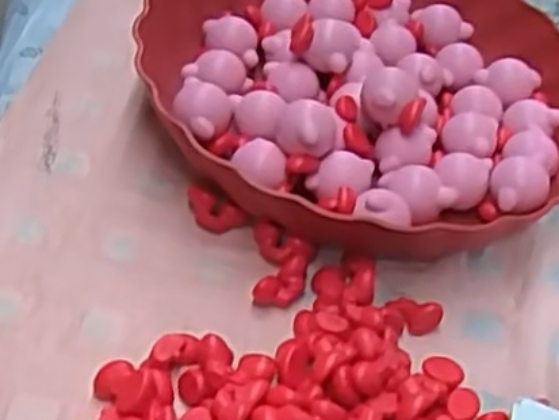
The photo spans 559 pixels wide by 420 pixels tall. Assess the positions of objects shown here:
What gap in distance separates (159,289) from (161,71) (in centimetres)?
12.8

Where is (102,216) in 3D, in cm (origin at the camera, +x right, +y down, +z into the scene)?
(-8.3, 0.3, 41.8)

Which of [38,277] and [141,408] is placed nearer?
[141,408]

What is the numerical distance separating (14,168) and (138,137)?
63mm

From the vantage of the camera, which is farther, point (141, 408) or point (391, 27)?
point (391, 27)

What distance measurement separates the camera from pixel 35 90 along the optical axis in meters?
0.48

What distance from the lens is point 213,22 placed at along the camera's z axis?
19.57 inches

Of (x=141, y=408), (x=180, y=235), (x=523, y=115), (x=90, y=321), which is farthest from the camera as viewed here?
(x=523, y=115)

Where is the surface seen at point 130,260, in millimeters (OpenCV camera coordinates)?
(-67, 23, 403)

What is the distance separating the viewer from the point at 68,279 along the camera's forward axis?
0.39 m

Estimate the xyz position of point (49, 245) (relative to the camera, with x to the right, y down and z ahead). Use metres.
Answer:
(-0.103, 0.016, 0.404)

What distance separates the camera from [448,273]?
0.42 meters

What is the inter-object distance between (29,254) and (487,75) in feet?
0.87

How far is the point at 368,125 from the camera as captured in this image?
0.47 metres

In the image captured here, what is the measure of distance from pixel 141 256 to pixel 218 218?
4.0 centimetres

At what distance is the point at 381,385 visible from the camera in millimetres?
355

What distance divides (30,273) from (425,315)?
0.572ft

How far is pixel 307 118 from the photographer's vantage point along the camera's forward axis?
415 mm

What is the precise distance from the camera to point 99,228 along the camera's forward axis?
412 mm

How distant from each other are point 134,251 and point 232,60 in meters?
0.13

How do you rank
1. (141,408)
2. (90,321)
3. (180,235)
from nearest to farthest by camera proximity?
(141,408) < (90,321) < (180,235)

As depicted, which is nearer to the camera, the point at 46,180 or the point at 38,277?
the point at 38,277

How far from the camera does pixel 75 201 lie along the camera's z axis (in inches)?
16.71
